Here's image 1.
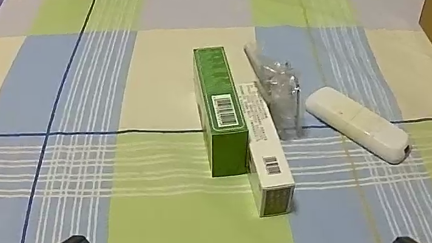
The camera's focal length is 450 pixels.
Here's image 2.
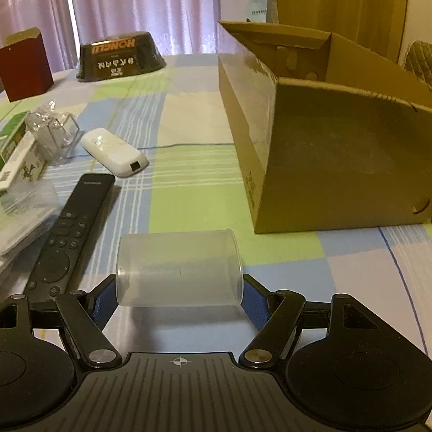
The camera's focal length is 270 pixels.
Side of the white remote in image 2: left.
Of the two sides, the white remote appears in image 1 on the right.
